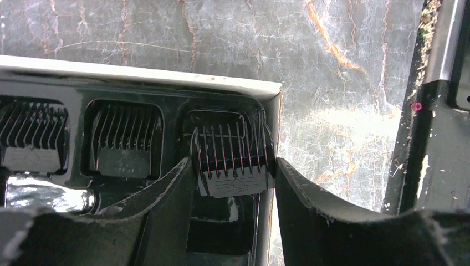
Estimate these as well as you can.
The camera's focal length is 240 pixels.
Lining my fingers up with the black tray at (166, 94) takes a sideways move of 1.8 in to the left.
Moving straight along its axis, the tool tip reaches the level of the black tray at (166, 94) after 1.6 in.
Relative to the camera, the black comb attachment at (235, 163) sits at a depth of 5.7 in.
